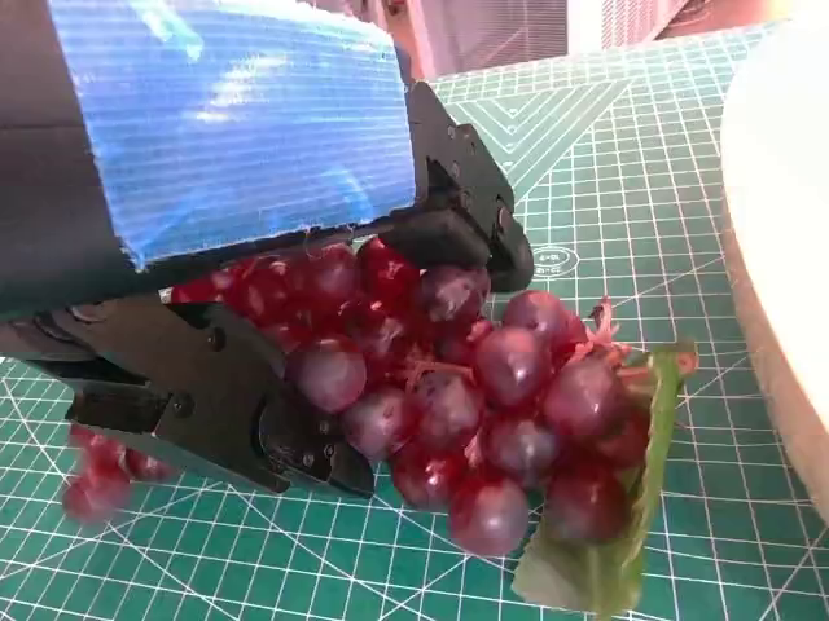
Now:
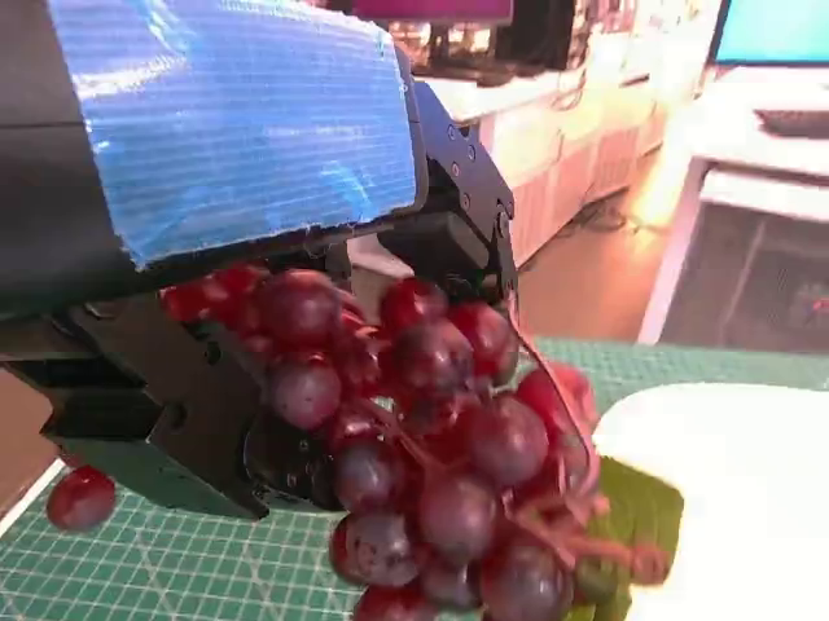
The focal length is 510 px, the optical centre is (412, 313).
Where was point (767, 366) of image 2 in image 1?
out of view
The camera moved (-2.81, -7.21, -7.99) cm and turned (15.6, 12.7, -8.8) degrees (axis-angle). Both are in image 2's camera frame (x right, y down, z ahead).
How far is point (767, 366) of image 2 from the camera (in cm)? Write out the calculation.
In image 1: out of view, so can't triangulate
Estimated depth ~ 40.5 cm
